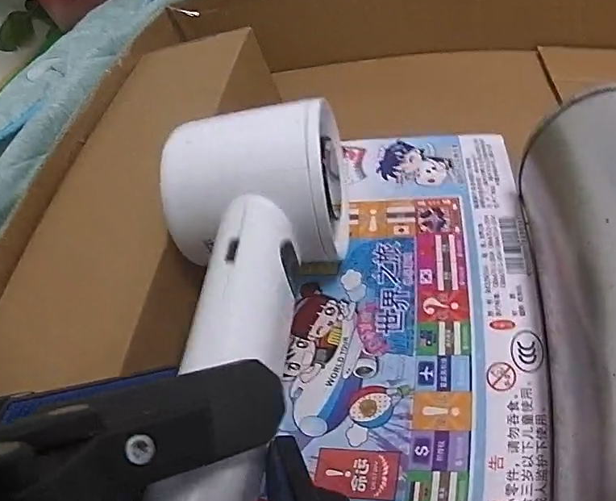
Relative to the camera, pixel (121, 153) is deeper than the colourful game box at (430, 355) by 2.9 in.
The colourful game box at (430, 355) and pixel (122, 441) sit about 4.5 in from each other.
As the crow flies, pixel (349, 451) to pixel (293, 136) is 4.1 in.
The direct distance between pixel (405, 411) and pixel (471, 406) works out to 0.8 in.
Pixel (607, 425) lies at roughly 3.7 in from the camera.
